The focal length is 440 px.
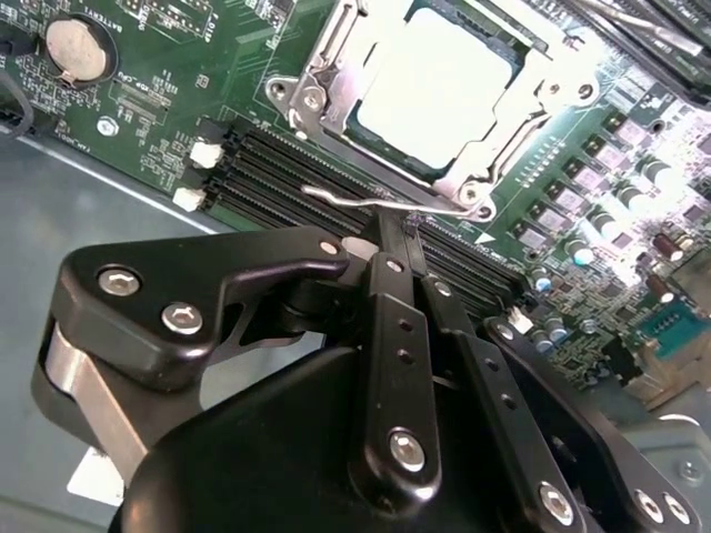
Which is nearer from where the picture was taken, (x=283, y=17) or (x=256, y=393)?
(x=256, y=393)

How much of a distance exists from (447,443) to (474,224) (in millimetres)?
123

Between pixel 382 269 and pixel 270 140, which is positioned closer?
pixel 382 269

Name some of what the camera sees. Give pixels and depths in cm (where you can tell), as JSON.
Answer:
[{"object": "thin silver locking lever", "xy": [383, 202]}, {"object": "cpu cover", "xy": [533, 83], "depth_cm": 14.8}]

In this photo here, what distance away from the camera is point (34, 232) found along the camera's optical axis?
0.467 ft

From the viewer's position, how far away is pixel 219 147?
15.9 centimetres

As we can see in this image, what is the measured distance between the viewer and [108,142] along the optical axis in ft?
0.571

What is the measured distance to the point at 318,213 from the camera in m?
0.184

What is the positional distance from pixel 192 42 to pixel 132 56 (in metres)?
0.023

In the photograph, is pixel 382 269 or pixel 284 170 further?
pixel 284 170

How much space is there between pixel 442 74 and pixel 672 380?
0.556 feet

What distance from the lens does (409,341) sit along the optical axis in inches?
3.46

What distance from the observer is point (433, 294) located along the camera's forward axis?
0.390 ft

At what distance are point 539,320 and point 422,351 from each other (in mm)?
146

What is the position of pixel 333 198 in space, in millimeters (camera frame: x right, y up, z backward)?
(-8, 27, -179)

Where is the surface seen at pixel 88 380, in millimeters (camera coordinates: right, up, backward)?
(-43, -19, -70)

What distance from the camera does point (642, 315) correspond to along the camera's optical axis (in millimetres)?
207

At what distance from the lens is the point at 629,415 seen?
204 mm
